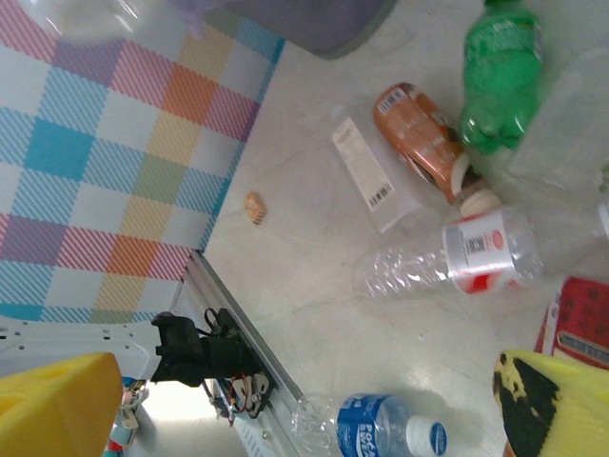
Q1. What's the distance to the loose bottles at (466, 251) from the camera position (centimeters)? Tell me briefly.
A1. Close to 28.8 centimeters.

Q2. How far should you strafe to line up with the loose bottles at (466, 251) (centimeters)? Tell me briefly.
A2. Best guess: 12.7 centimeters right.

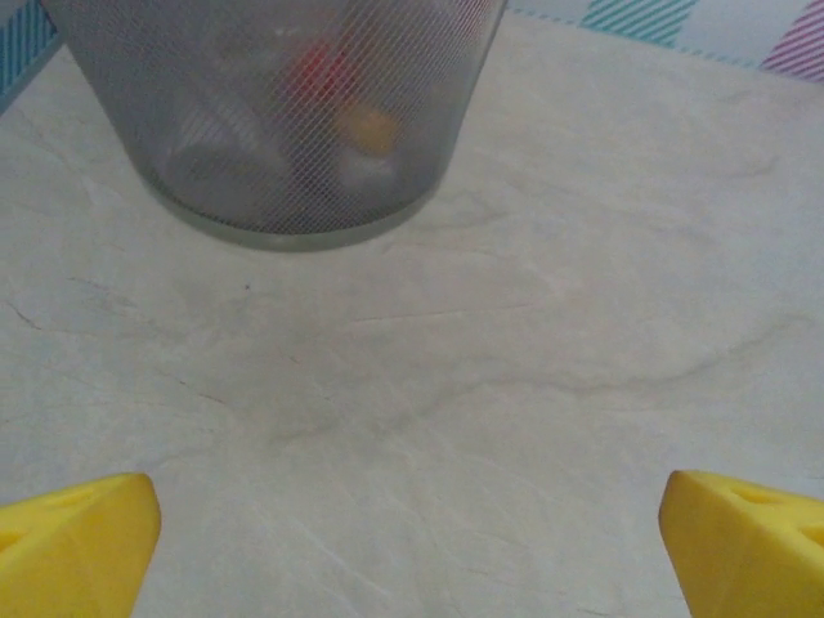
Q3. What's the distance to the bin at (283, 193) from the camera position (centimeters)? Tell me briefly.
A3. Close to 24.6 centimeters.

Q4. How far should you strafe to line up with the bin at (283, 193) (centimeters)? Tell me briefly.
A4. Best guess: 5.9 centimeters left.

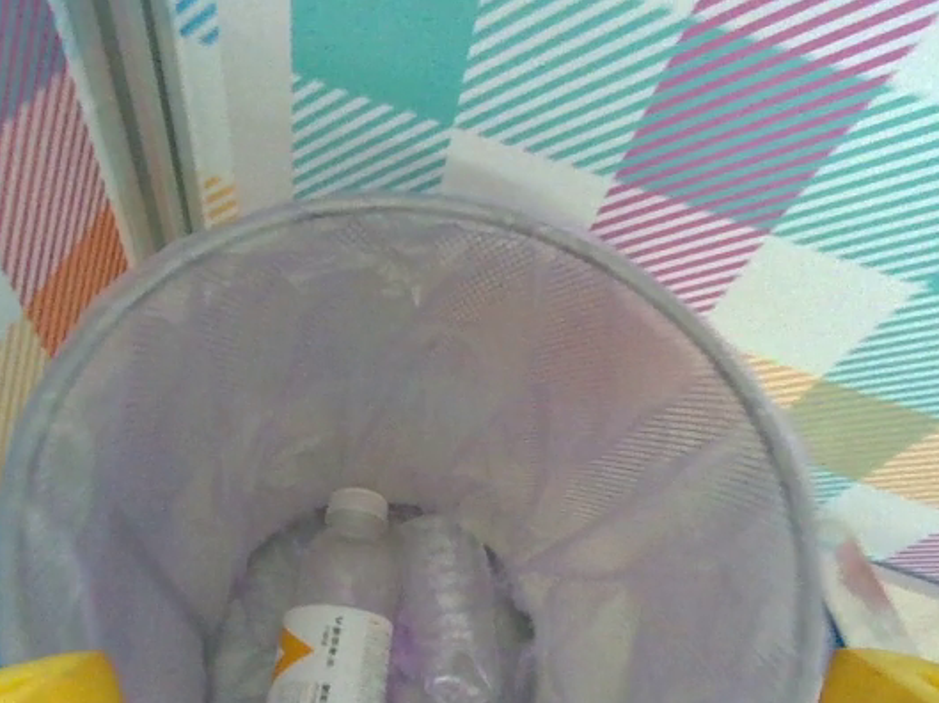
Q5. What's the distance to the bin at (652, 458) from the camera position (centimeters)? Tell me briefly.
A5. Close to 30.0 centimeters.

Q6. How far should you strafe to line up with the bin at (652, 458) (centimeters)? Tell me briefly.
A6. Best guess: 8.1 centimeters right.

